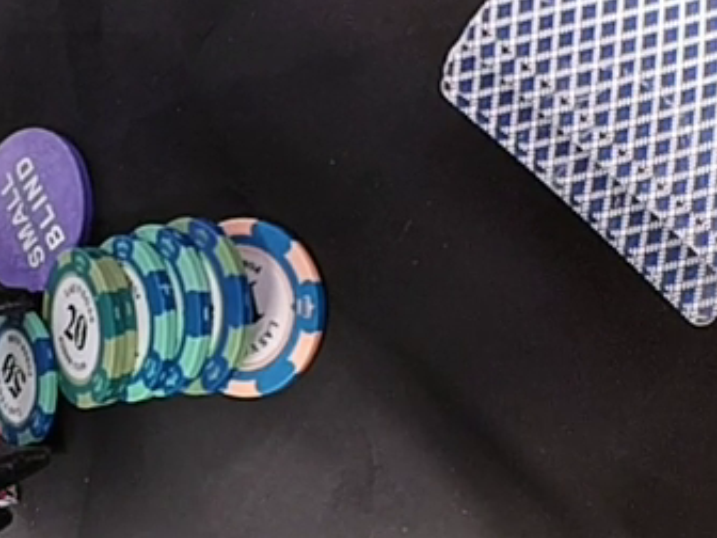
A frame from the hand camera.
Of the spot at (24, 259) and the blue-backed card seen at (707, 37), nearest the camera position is the blue-backed card seen at (707, 37).
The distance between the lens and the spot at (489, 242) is 13.9 cm.
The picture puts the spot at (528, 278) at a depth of 13.6 cm.
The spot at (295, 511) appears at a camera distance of 15.5 cm.
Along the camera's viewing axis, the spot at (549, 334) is 13.4 cm out.
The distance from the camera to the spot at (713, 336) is 12.2 cm.
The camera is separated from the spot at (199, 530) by 16.5 cm.
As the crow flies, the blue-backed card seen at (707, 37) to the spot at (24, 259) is 17.3 cm.
